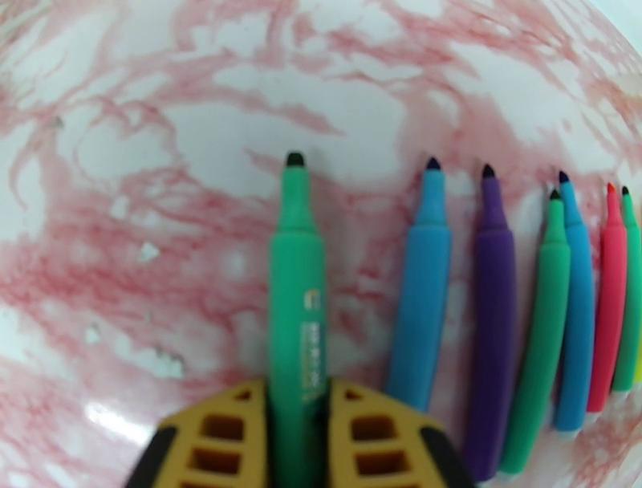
How far must I translate sideways so my jaws align with the purple pen at (496, 280)?
a: right: 6 cm
b: left: 6 cm
a
Is the purple pen at (496, 280) still farther away than 1 cm along the line the tool tip is pointing?
a: Yes
b: No
a
In the wrist camera image, does the gripper need to move up or down to point straight at the green pen at (531, 397)?
a: down
b: up
a
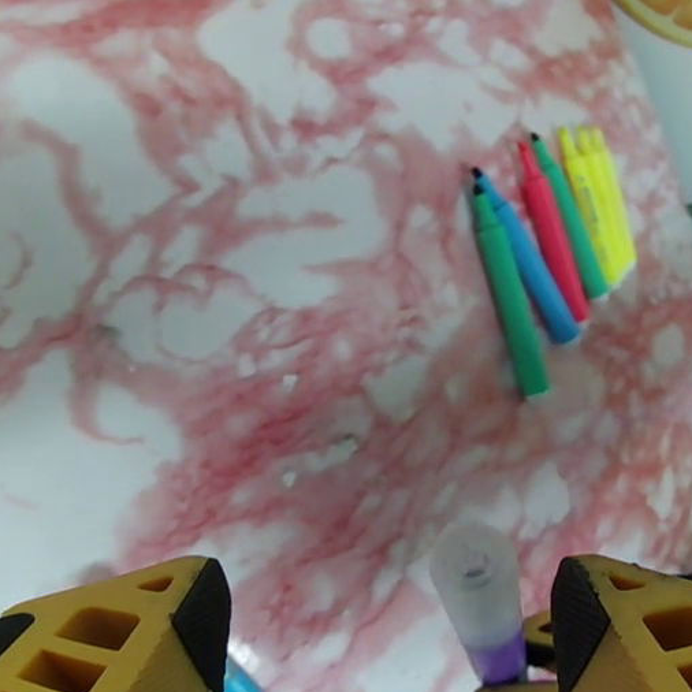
How far must I translate sideways so my jaws align with the thin green plastic marker at (512, 302)?
a: right: 6 cm
b: left: 6 cm
a
Is the red marker at (538, 196) still farther away than 70 cm along the line the tool tip is pointing?
a: No
b: Yes
a
